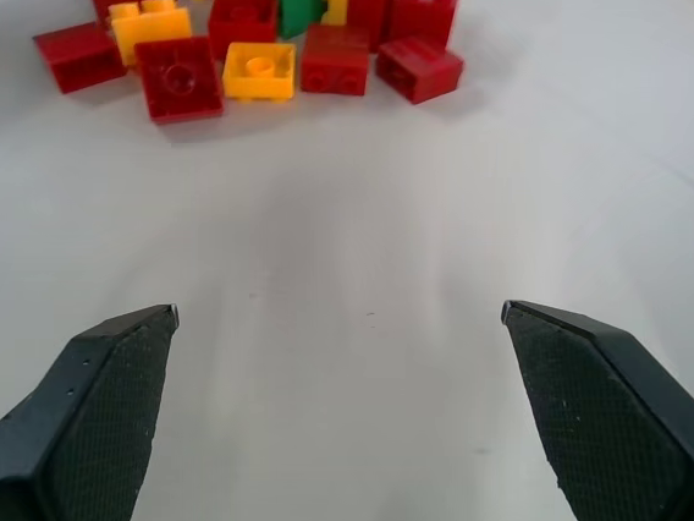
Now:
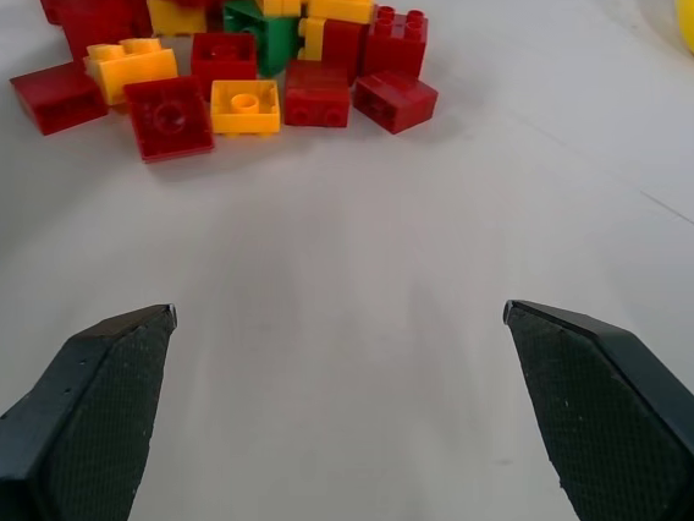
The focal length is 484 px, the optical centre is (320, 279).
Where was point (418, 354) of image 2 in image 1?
[409, 332]
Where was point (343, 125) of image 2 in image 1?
[361, 93]
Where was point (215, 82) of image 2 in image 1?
[232, 44]
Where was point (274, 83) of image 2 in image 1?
[292, 47]
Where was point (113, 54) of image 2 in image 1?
[126, 12]
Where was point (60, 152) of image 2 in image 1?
[77, 111]
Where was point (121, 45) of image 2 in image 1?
[137, 4]
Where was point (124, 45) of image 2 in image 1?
[139, 4]
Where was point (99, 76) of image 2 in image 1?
[114, 35]
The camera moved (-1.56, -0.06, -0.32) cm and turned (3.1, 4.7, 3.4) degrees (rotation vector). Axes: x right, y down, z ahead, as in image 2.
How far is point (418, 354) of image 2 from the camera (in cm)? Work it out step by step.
Same point in image 1: (409, 332)
Lens distortion: small
Without the rotation = (409, 332) rotated by (-3.1, -4.7, -3.4) degrees = (373, 354)
Parallax in x = 373 − 418 = -45 px
Pixels from centre = 373 − 320 = 53 px
Depth = (focal length × move right − pixels from centre × move ahead) ÷ parallax = (484 × (-1.56) − 53 × (-0.32)) ÷ (-45) = (-755.04 − (-16.96)) ÷ (-45) = -738.08 ÷ (-45) = 16.4 cm
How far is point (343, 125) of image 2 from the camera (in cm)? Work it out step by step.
Same point in image 1: (361, 93)
Lens distortion: small
Without the rotation = (361, 93) rotated by (-3.1, -4.7, -3.4) degrees = (311, 122)
Parallax in x = 311 − 343 = -32 px
Pixels from centre = 311 − 320 = -9 px
Depth = (focal length × move right − pixels from centre × move ahead) ÷ parallax = (484 × (-1.56) − (-9) × (-0.32)) ÷ (-32) = (-755.04 − 2.88) ÷ (-32) = -757.92 ÷ (-32) = 23.7 cm
